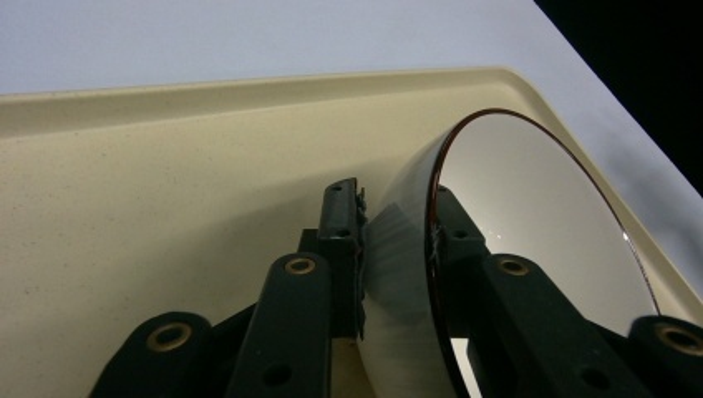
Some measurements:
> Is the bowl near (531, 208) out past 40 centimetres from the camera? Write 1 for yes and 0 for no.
0
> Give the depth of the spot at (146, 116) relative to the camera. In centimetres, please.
13.1 centimetres.
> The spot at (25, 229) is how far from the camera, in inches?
3.9 inches.
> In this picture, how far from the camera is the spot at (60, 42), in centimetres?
13.7 centimetres.
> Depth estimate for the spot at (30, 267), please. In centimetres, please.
9.5 centimetres.
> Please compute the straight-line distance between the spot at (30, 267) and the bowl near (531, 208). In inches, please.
7.7 inches.
